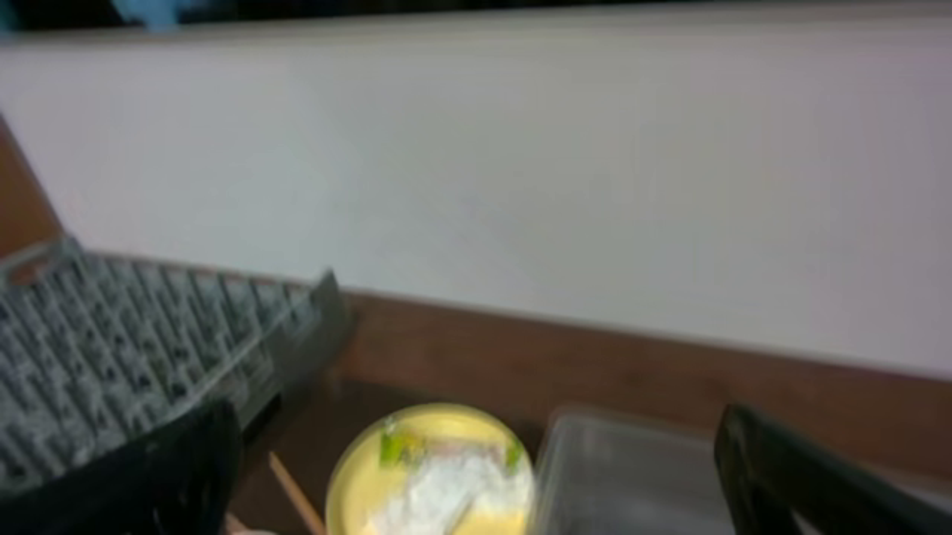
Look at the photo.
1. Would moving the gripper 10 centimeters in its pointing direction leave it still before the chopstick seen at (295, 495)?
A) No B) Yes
B) Yes
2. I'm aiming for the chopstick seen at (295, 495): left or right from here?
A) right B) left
B) left
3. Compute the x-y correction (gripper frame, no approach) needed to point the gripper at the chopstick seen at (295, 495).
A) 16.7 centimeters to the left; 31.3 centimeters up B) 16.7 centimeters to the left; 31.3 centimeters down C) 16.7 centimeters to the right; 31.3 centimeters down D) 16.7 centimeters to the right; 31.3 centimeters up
B) 16.7 centimeters to the left; 31.3 centimeters down
